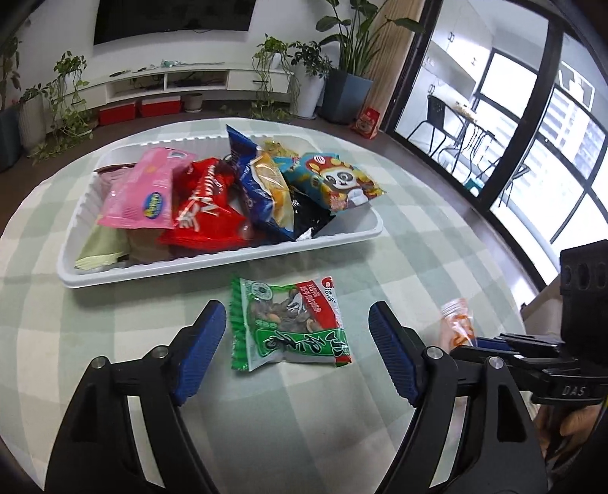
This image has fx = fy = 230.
Which is closer: the surface at (120, 244), the surface at (326, 73)? the surface at (120, 244)
How far from the camera would you say the surface at (300, 317) is (cm)? 14.7 cm
Kindly provide the distance between the surface at (94, 230) and the surface at (300, 317). In cm, please. 15.0 cm
